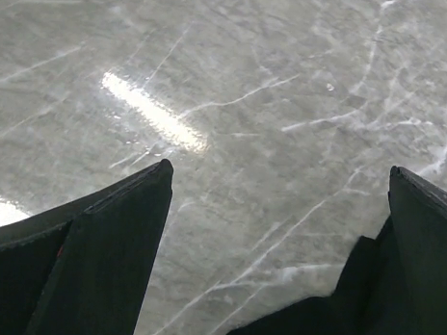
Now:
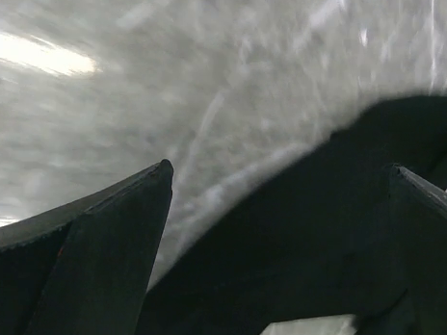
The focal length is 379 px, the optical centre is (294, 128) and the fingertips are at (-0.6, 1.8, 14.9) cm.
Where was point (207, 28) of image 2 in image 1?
[334, 153]
